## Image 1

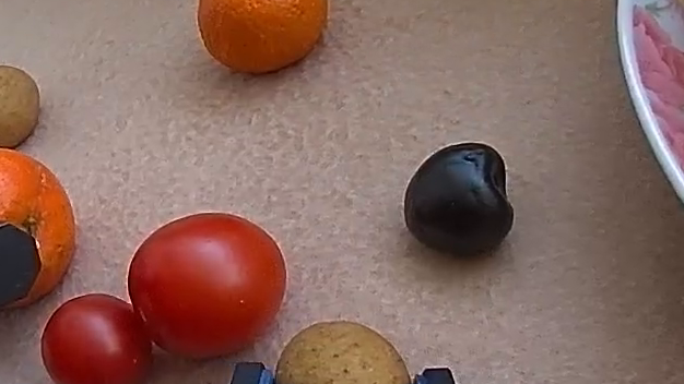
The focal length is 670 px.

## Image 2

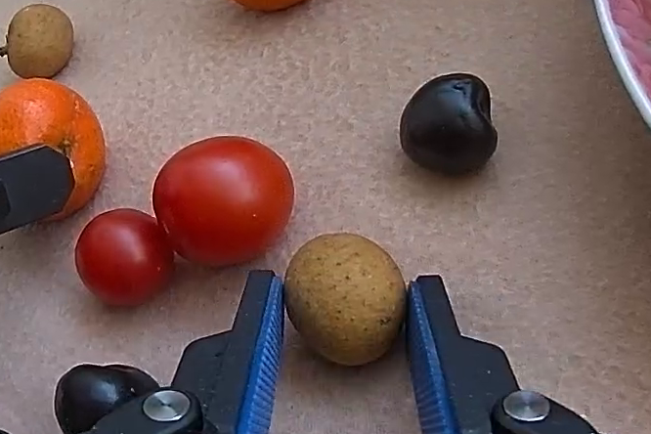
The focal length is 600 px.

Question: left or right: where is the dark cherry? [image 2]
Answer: right

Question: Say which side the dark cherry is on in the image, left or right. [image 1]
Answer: right

